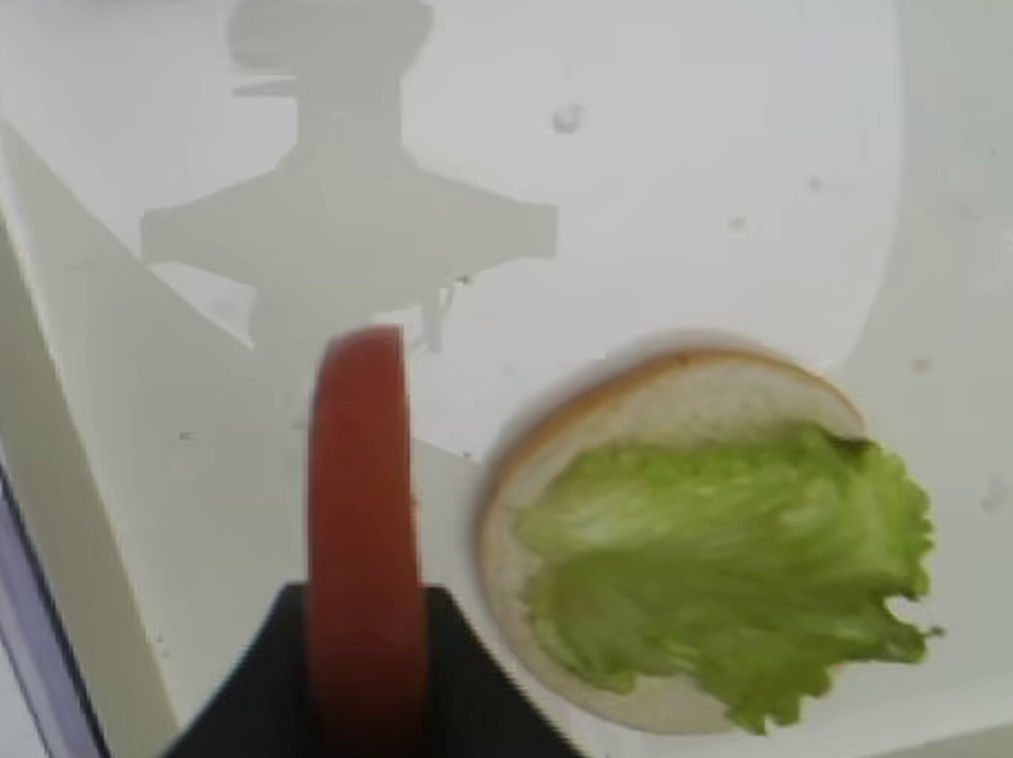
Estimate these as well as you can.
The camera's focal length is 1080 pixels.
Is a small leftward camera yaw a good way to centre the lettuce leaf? no
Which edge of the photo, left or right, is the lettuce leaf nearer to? right
